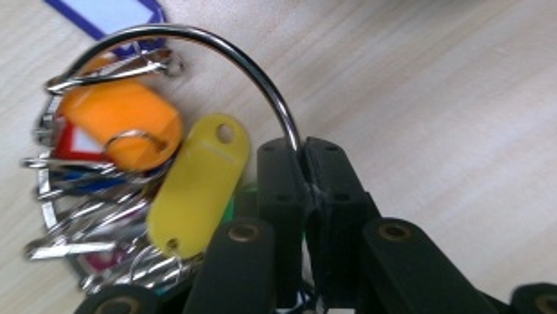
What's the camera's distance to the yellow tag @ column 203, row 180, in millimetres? 118 millimetres, roughly.
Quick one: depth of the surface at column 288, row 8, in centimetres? Estimated at 12.5 centimetres.
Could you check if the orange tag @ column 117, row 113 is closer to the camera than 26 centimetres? Yes.
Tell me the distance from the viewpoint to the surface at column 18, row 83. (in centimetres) Roughly 12.0 centimetres from the viewpoint.
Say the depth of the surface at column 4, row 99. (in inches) It's about 4.8 inches away.
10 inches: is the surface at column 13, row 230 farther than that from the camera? No.
